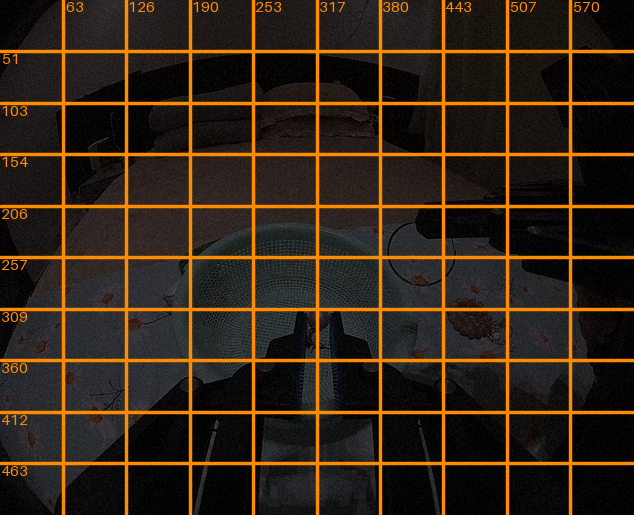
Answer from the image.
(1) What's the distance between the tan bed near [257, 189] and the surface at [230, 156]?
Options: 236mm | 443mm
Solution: 443mm
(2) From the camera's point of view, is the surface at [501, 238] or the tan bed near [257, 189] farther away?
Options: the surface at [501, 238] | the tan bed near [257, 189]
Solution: the tan bed near [257, 189]
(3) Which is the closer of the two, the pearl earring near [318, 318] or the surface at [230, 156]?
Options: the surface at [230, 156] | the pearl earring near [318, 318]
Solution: the pearl earring near [318, 318]
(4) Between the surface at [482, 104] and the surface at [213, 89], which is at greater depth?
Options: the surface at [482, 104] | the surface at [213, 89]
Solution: the surface at [213, 89]
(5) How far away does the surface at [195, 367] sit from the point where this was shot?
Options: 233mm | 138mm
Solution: 138mm
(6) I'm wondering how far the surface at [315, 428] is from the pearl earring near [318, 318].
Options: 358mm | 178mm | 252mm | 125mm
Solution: 125mm
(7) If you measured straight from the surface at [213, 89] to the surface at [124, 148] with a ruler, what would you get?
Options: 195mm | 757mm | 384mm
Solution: 757mm
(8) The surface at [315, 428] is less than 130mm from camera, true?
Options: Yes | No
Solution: No
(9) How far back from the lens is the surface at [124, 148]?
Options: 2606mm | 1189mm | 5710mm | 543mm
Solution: 1189mm
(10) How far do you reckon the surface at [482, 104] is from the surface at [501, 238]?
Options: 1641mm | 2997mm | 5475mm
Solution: 1641mm
